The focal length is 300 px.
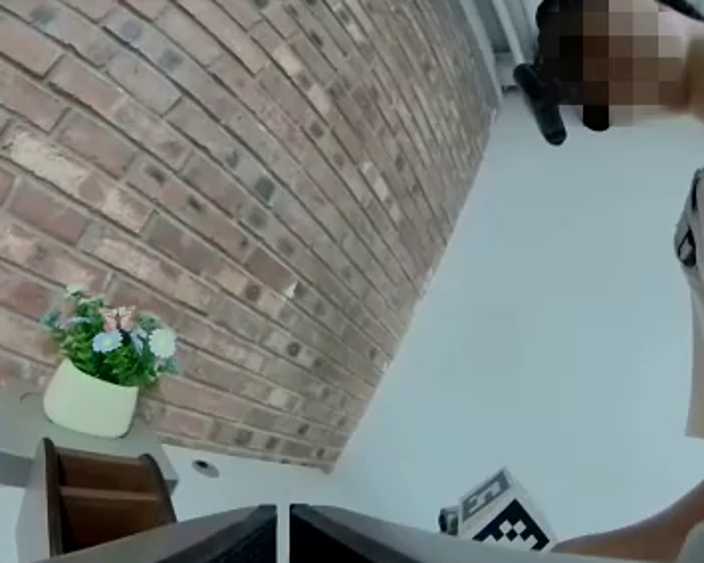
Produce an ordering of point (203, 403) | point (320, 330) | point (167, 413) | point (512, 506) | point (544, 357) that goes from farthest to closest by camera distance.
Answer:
point (544, 357) > point (320, 330) > point (203, 403) > point (167, 413) > point (512, 506)

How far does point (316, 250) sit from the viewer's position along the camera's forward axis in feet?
2.22

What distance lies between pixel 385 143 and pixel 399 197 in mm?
154

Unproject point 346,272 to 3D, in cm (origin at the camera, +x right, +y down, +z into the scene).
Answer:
(-1.4, -2.3, 76.6)

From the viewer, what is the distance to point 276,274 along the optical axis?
0.60 metres

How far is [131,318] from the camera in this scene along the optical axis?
0.30 m

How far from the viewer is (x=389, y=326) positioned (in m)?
0.97

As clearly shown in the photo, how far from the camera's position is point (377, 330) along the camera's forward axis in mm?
923

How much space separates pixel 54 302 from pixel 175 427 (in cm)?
31.5

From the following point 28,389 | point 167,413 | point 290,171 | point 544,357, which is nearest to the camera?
point 28,389

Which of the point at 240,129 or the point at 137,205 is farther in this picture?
the point at 240,129

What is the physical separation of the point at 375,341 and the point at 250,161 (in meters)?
0.63

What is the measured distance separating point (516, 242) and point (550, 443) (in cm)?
67.7

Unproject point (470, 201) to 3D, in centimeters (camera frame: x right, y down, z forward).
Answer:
(48.6, -33.7, 126.0)

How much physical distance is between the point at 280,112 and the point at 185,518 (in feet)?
2.32

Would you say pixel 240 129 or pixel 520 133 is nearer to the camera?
pixel 240 129

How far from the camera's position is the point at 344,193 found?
71.8cm

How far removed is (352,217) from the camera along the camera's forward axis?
0.75 meters

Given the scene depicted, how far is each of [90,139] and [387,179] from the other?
0.68m

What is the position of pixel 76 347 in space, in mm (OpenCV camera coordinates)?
(-332, 62, 264)

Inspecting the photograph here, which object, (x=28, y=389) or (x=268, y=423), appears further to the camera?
(x=268, y=423)

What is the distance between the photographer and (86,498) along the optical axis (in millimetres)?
119

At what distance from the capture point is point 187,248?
1.484ft
